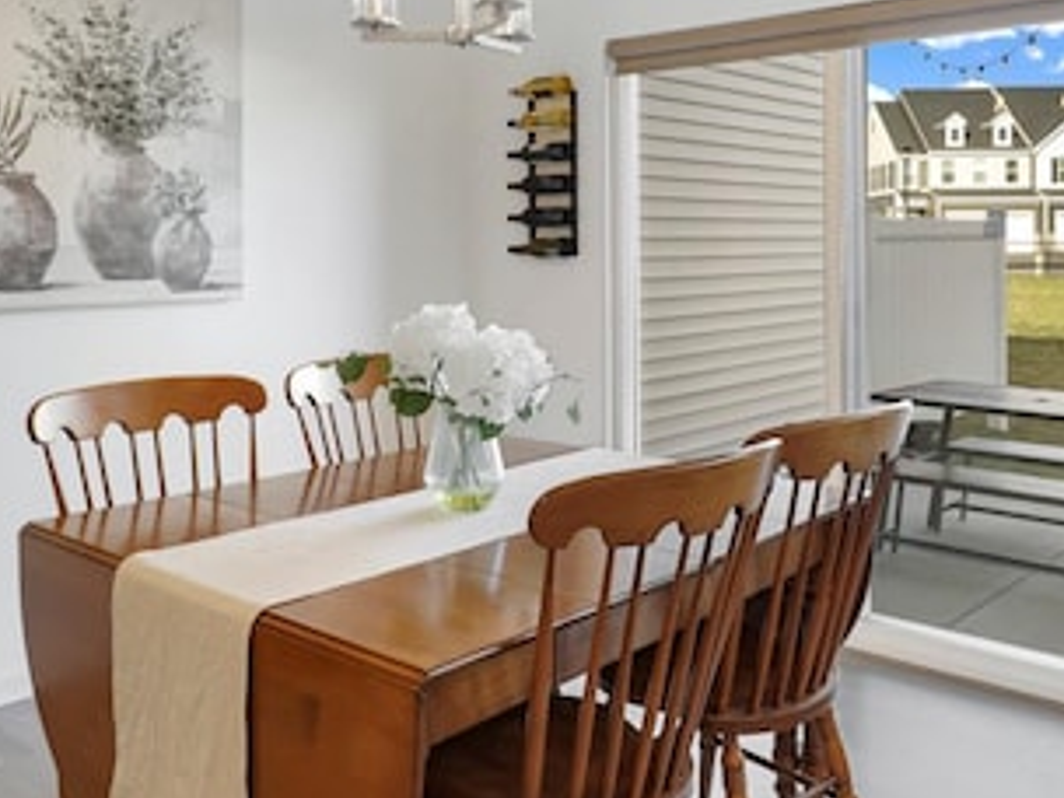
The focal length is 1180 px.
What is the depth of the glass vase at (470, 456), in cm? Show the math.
Edges: (462, 417), (462, 513)
True span ≈ 18.5 cm
Span in pixels = 513 - 417 = 96 px
Distance = focal length * true span / span in pixels = 1180 * 18.5 / 96 = 227.4 cm
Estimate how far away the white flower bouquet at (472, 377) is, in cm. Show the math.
Edges: (388, 369), (556, 370)
True span ≈ 30.6 cm
Span in pixels = sqrt((556 - 388)^2 + (370 - 369)^2) = 168 px
Distance = focal length * true span / span in pixels = 1180 * 30.6 / 168 = 214.9 cm
